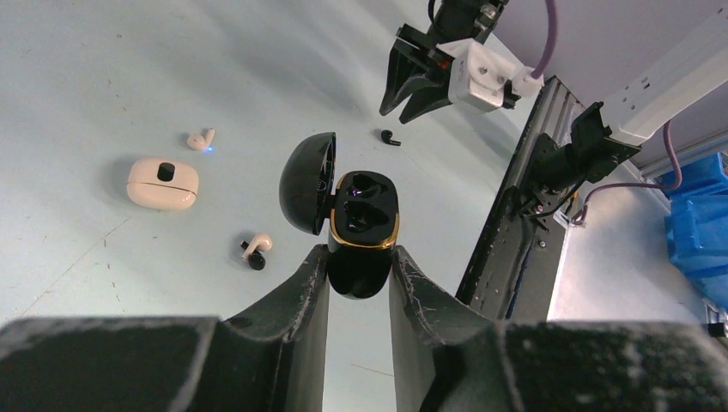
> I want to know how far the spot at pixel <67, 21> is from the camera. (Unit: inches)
Seen from the camera, the spot at pixel <67, 21> lies at a depth of 13.6 inches.
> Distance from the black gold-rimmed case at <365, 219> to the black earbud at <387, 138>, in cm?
The estimated distance from the black gold-rimmed case at <365, 219> to the black earbud at <387, 138> is 36.8 centimeters.
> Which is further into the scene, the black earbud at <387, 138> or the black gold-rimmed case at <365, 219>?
Comparing how far the black earbud at <387, 138> and the black gold-rimmed case at <365, 219> are from the camera, the farther is the black earbud.
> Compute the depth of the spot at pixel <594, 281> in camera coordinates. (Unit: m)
The z-distance from the camera to the spot at pixel <594, 281> is 0.588 meters.
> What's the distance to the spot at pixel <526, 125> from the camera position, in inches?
The spot at pixel <526, 125> has a depth from the camera of 26.7 inches.
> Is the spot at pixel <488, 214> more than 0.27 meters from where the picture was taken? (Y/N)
Y
